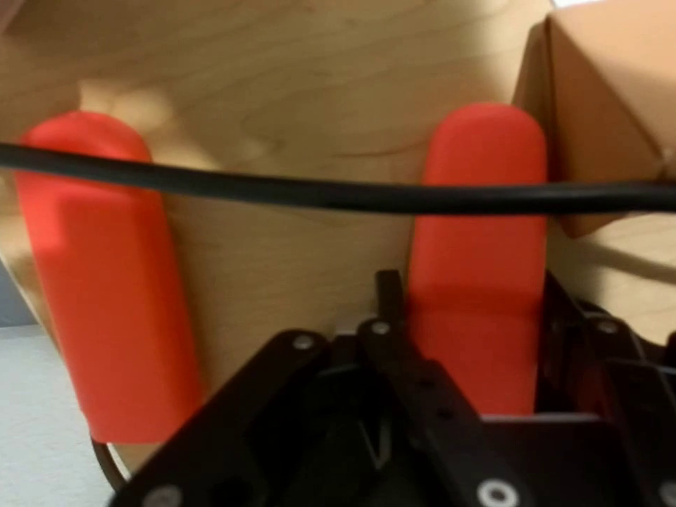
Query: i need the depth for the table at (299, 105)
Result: 15.5 centimetres
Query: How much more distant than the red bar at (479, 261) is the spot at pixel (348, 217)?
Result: 2.6 centimetres
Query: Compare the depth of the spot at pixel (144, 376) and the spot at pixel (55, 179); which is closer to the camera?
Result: The spot at pixel (55, 179)
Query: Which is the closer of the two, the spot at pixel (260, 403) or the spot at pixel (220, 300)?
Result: The spot at pixel (260, 403)
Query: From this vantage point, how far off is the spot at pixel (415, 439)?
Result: 8.4 centimetres
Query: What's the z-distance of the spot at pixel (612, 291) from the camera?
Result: 18.4 centimetres
